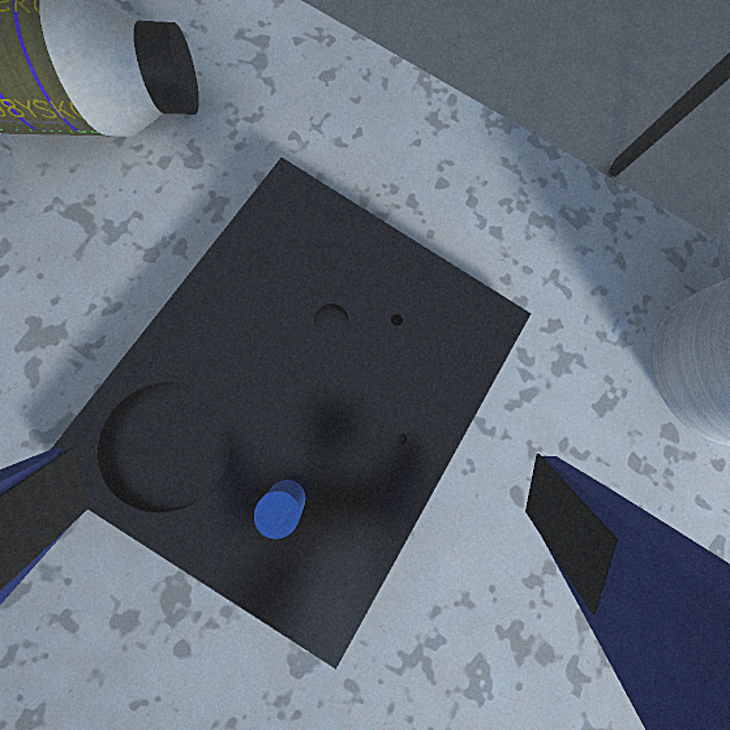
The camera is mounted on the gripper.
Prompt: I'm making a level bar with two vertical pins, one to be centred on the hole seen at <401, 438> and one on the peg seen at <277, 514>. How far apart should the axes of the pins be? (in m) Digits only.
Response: 0.051

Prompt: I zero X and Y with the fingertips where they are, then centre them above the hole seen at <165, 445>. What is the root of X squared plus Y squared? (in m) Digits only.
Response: 0.059

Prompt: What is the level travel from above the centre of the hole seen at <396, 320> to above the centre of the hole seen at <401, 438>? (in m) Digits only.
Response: 0.050

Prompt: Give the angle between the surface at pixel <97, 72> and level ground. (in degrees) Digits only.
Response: 58

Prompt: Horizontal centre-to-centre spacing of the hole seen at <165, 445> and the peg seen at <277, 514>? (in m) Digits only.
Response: 0.050

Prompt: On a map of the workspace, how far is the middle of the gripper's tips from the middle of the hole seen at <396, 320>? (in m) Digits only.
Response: 0.065

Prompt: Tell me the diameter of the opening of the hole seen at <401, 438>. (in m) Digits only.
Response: 0.004

